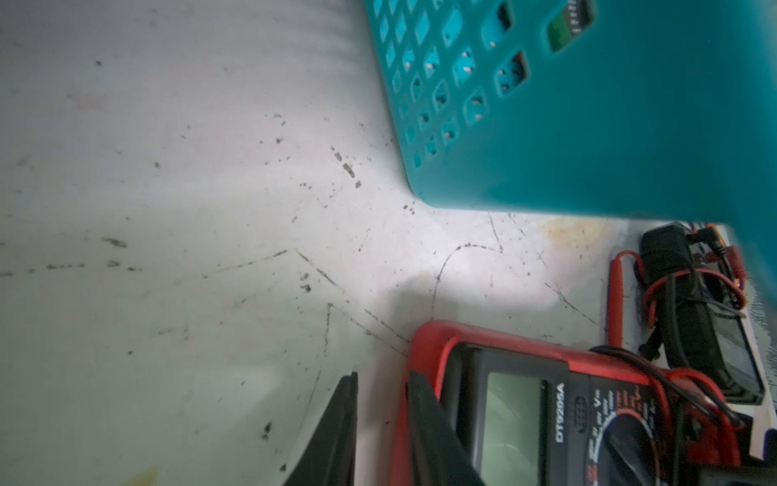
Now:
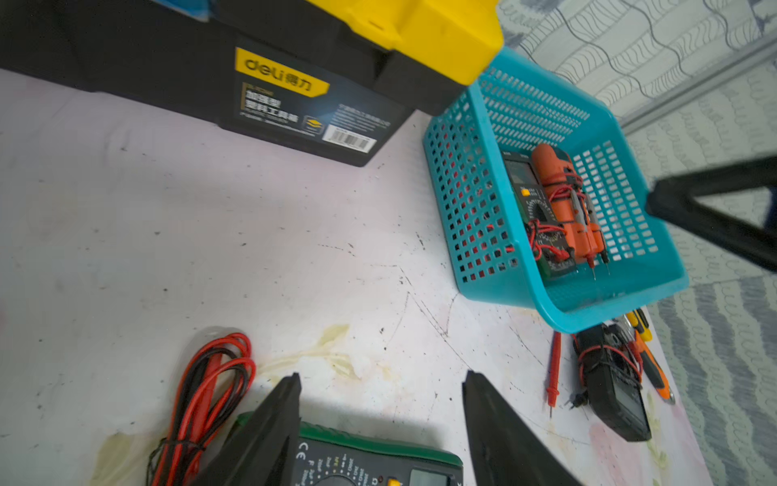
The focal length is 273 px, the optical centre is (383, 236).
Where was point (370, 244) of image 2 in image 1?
[187, 219]
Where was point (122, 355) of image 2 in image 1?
out of view
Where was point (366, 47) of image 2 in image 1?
out of view
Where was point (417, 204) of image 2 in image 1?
[324, 72]
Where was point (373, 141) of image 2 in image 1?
out of view
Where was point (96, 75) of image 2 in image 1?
out of view
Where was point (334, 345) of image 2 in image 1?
out of view
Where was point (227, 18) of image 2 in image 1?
out of view
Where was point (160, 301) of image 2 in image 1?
out of view
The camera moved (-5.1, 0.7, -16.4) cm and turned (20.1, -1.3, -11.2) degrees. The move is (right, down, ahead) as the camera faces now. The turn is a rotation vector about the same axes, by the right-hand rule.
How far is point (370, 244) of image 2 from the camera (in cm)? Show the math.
Same point in image 1: (187, 219)
Lens distortion: small
Without the rotation = (187, 219) rotated by (-20.1, 1.3, 11.2) degrees = (191, 278)
Shift in x = 191 - 370 = -179 px
Pixels from centre = 191 - 383 = -192 px
Depth = (focal length × move right - pixels from centre × move ahead) / shift = (273 × (-5.1) - (-192) × (-16.4)) / (-179) = (-1392.3 - 3148.8) / (-179) = -4541.1 / (-179) = 25.4 cm
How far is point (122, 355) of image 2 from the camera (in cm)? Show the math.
Same point in image 1: out of view, so can't triangulate
Depth ≈ 15.1 cm
